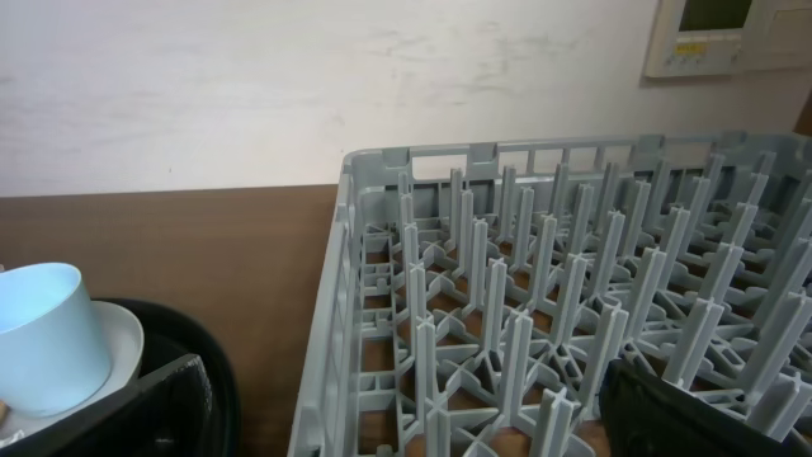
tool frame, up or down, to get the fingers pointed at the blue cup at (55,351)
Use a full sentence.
In the gripper frame, the vertical direction toward the blue cup at (55,351) is down.
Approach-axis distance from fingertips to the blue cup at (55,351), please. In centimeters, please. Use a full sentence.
The blue cup at (55,351) lies ahead of the gripper tips, along the gripper axis, by 12.5 centimeters.
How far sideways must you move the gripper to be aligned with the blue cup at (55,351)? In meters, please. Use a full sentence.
Laterally, the blue cup at (55,351) lies away from the gripper tips by 0.217 meters to the left.
